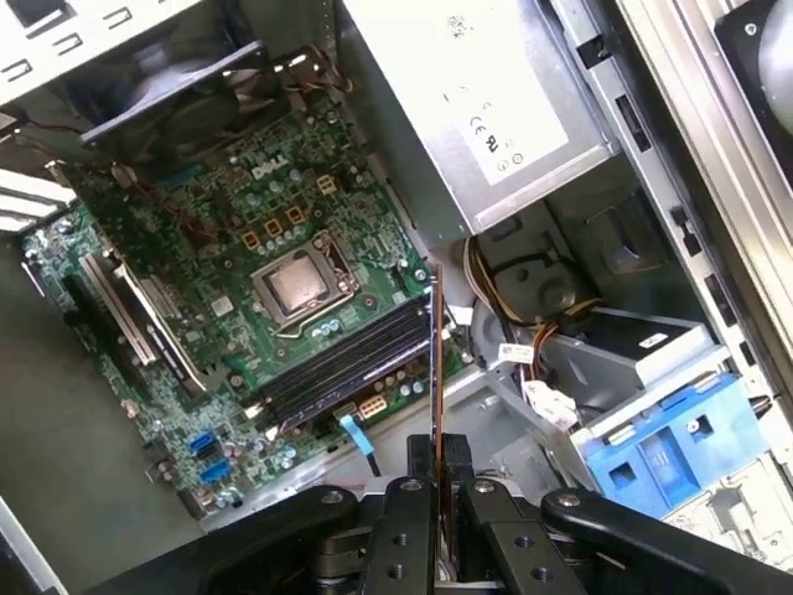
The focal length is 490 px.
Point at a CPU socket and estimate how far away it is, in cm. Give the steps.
Pixel: (304, 284)
Edges: (267, 309), (345, 261)
Span in the image = sqrt((345 - 267)^2 + (309 - 261)^2) = 92 px
Real span ≈ 6.7 cm
Distance = focal length * real span / span in the image = 490 * 6.7 / 92 = 35.7 cm
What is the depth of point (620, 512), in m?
0.103
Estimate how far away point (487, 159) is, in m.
0.224
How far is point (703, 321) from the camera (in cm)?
23.8
